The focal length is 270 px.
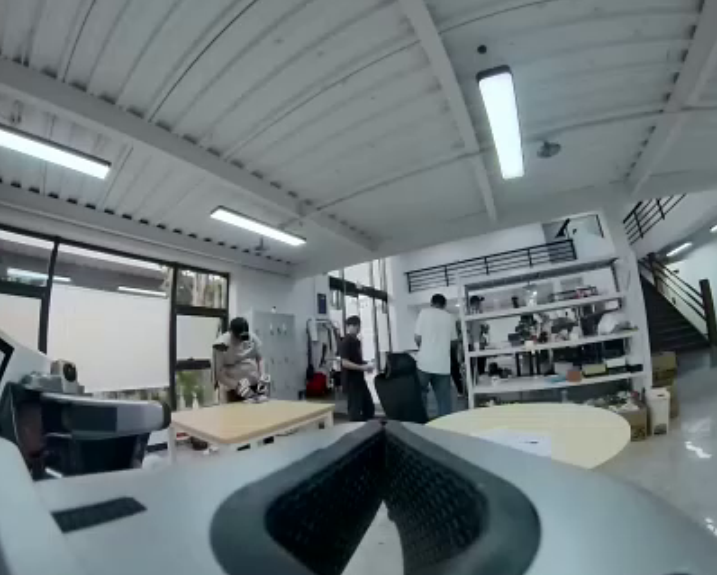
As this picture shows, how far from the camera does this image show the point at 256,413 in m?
1.886

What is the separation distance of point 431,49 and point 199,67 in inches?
53.99

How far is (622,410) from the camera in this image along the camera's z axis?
1691mm

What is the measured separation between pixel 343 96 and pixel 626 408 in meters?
3.552

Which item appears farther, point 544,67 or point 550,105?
point 550,105

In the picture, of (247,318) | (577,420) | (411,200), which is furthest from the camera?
(247,318)

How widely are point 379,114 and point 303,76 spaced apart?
61.8 centimetres

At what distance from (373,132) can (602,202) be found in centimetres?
293.4

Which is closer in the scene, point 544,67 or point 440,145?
point 544,67

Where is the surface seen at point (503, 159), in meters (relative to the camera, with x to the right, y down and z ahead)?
(1.102, -1.001, 1.811)

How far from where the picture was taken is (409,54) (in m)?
1.332

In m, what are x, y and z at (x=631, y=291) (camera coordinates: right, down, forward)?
(2.922, 0.032, 2.104)

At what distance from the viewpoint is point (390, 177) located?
266.5 centimetres

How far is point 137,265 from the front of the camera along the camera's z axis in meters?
3.257

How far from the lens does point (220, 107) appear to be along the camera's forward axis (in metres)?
1.630

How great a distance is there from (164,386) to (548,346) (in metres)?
4.829

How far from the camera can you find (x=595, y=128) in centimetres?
172.0

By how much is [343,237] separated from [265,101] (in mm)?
2107

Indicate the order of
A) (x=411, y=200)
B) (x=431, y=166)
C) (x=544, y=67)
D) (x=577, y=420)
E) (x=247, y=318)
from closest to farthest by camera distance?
(x=577, y=420) → (x=544, y=67) → (x=431, y=166) → (x=411, y=200) → (x=247, y=318)

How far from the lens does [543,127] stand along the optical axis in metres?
1.832

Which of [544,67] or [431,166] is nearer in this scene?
[544,67]

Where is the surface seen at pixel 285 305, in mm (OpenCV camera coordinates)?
(-1384, 340, 5106)

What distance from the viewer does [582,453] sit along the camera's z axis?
2.121ft
